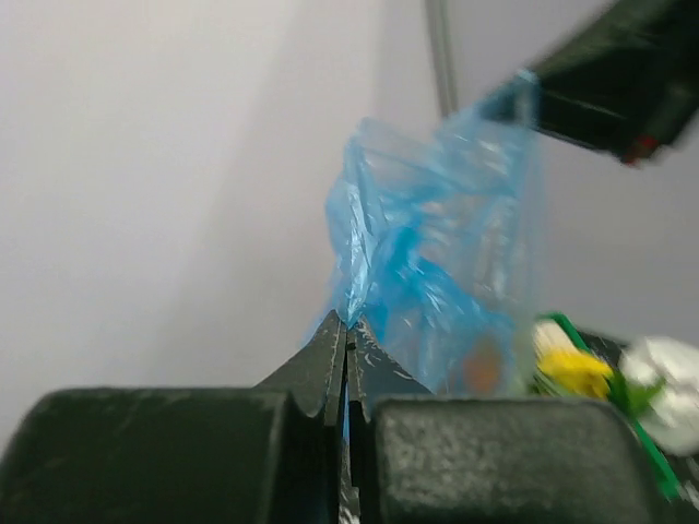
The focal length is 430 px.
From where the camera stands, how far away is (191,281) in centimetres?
58.0

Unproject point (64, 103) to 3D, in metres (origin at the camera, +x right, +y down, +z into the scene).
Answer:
(-0.300, -0.171, 0.441)

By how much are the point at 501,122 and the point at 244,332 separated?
1.700 ft

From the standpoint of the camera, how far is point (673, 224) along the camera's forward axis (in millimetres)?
730

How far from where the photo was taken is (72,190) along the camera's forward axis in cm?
46.1

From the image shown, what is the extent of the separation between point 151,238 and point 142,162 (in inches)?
3.67

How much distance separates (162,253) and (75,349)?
0.486 feet

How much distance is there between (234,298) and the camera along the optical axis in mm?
636

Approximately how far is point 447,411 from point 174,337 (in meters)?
0.607

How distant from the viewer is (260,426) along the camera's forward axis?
3.4cm

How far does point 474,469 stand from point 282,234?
65.7cm

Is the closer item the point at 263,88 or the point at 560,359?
the point at 263,88

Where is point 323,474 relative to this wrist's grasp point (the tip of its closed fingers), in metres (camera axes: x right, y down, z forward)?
(-0.002, 0.010, -0.090)

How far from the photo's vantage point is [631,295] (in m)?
0.850

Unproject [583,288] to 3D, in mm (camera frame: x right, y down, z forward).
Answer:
(504, 49, 917)

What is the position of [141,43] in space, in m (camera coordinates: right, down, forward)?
(-0.239, -0.254, 0.479)

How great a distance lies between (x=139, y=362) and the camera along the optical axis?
1.812ft

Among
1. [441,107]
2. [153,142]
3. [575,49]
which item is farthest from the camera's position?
[441,107]

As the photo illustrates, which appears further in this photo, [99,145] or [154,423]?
[99,145]

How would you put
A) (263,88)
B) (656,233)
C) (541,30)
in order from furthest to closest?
(656,233) → (541,30) → (263,88)

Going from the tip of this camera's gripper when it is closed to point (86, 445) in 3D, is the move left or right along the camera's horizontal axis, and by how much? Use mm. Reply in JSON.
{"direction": "left", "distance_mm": 18}

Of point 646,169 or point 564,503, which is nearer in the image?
point 564,503

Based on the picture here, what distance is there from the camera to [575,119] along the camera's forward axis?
9.51 inches

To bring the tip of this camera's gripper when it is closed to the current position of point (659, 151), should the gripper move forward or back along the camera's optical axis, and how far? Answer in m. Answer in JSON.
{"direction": "forward", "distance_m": 0.077}

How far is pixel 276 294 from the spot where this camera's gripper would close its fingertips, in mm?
557

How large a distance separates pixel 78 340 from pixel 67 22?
13.51 inches

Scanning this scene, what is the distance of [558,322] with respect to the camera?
0.843 meters
